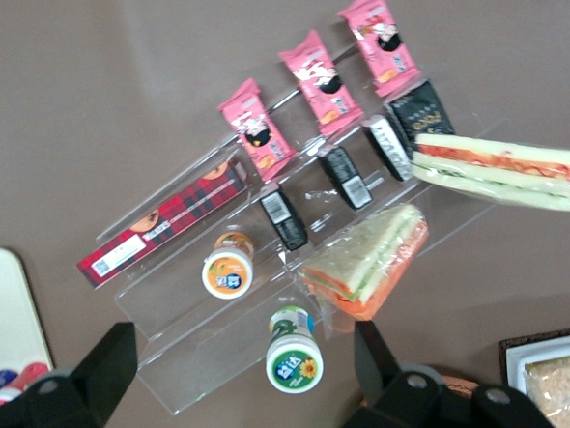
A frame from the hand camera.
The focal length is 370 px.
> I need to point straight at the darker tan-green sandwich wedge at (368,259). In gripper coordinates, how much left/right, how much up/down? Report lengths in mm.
Move 97 mm to the right and 27 mm down.
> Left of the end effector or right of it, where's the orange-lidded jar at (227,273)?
Left!
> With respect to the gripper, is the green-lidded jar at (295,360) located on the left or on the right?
right
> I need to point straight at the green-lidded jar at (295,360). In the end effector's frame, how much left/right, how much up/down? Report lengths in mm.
Aligning the claw with the green-lidded jar at (295,360) in the end effector's frame takes 31 mm to the right and 132 mm down.
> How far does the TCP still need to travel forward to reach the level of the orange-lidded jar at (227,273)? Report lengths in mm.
Close to 245 mm.
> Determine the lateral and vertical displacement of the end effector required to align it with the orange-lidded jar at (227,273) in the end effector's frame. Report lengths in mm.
To center the orange-lidded jar at (227,273) on the tool axis, the gripper moves 40 mm to the left and 63 mm down.
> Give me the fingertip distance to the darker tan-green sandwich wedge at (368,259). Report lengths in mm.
Roughly 207 mm.
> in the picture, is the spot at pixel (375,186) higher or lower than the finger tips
The spot at pixel (375,186) is higher in the picture.
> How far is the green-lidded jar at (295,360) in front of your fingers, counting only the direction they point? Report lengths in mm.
I'd say 190 mm.
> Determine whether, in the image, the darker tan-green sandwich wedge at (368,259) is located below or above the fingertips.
In the image, the darker tan-green sandwich wedge at (368,259) is above the fingertips.
